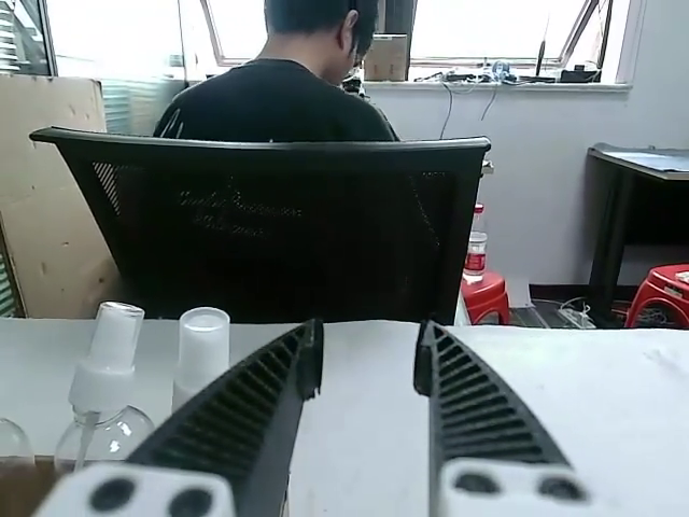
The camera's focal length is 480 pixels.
Please compare pixel column 563, row 198 and pixel column 299, row 466 and say which is nearer to the camera.
Answer: pixel column 299, row 466
What's the distance between pixel column 299, row 466 and pixel column 563, row 198, in inches?
Answer: 80.0
pixel column 549, row 369 vs pixel column 399, row 292, which is further away
Answer: pixel column 399, row 292
Give the 3D distance separating pixel column 399, row 292 and pixel column 328, row 353. (Unit: inches)
Answer: 9.0
From this vantage point, how far off is pixel column 328, row 353, in inches?
Answer: 17.5
So which is further, pixel column 617, row 494 or pixel column 501, row 139?
Answer: pixel column 501, row 139
